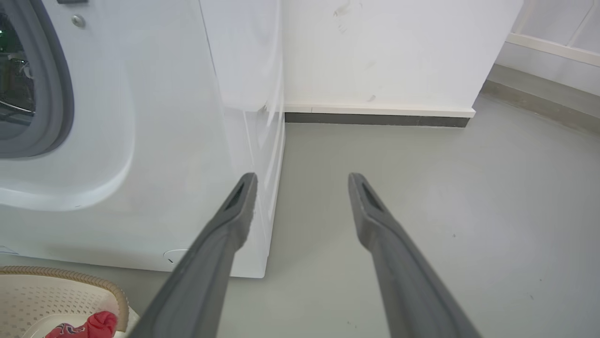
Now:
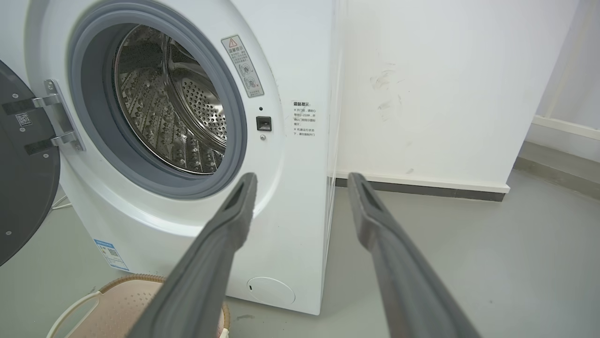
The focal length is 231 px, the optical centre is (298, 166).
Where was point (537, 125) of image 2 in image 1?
[509, 43]
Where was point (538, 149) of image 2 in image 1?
[503, 71]
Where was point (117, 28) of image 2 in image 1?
out of view
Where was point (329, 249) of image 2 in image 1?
[278, 196]
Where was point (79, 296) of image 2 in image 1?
out of view
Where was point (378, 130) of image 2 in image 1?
[334, 46]
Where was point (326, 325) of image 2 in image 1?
[274, 285]
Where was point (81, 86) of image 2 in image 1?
out of view
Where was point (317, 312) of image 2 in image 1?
[261, 275]
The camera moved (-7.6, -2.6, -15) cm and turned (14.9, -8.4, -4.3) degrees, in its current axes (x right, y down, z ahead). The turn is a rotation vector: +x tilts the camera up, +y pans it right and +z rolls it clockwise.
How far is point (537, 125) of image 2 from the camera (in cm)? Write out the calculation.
In image 1: (509, 43)
Lens distortion: too large to triangulate
Depth ≈ 117.8 cm
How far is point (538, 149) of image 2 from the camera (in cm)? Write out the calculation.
In image 1: (503, 71)
Lens distortion: too large to triangulate
Depth ≈ 118.0 cm
